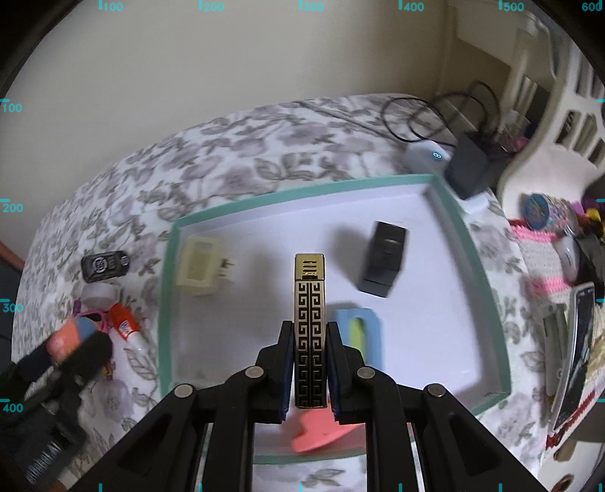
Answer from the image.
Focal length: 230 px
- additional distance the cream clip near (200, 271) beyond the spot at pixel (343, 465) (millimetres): 58
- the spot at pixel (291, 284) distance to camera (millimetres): 209
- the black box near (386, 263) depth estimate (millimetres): 154
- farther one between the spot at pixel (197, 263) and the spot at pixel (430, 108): spot at pixel (430, 108)
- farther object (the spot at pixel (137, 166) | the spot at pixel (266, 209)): spot at pixel (137, 166)
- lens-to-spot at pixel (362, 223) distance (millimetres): 228
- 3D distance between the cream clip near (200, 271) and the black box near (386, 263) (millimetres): 158
